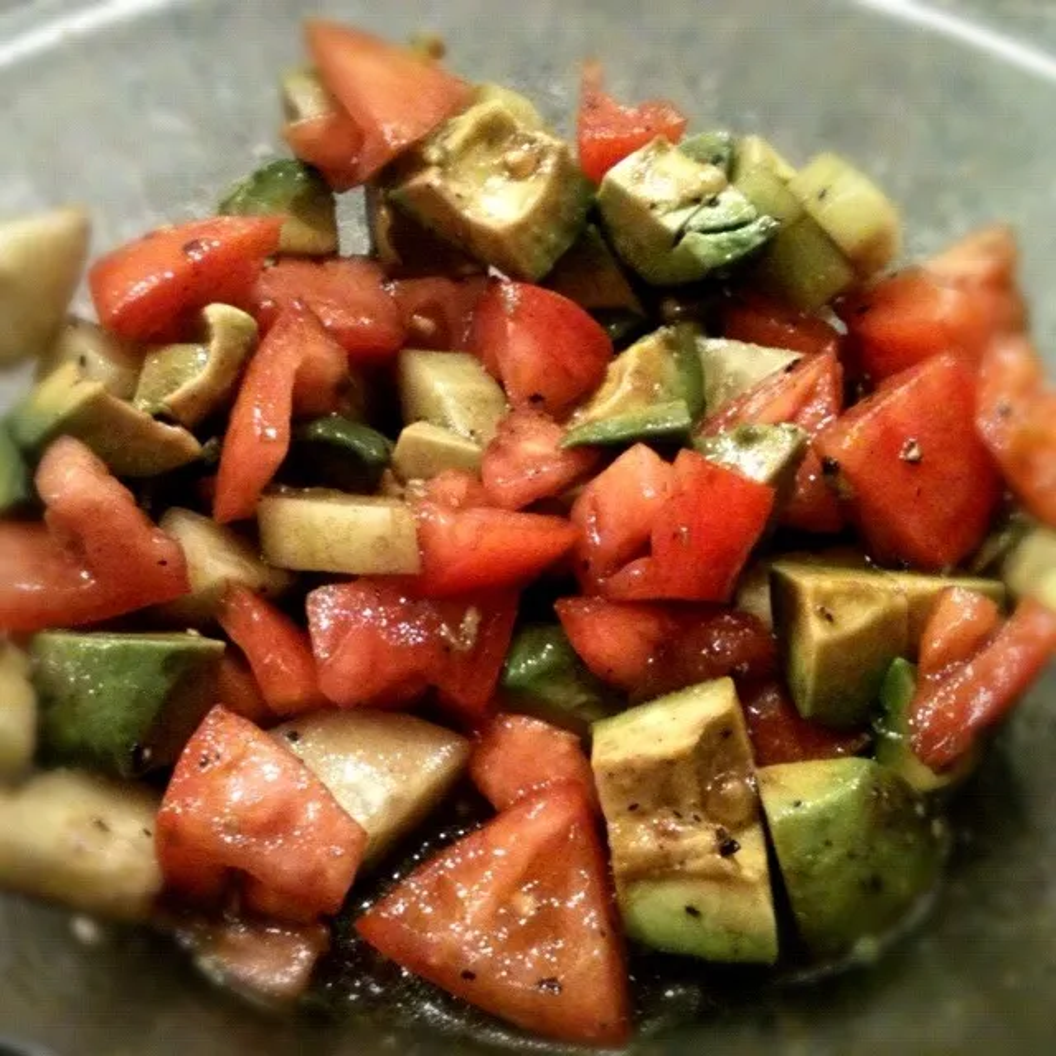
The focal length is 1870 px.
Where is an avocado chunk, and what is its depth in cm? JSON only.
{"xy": [687, 827], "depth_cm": 20.2}
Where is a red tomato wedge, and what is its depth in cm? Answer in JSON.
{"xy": [518, 921], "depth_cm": 20.5}
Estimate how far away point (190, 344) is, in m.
0.225
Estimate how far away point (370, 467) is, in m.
0.224
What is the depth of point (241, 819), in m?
0.204
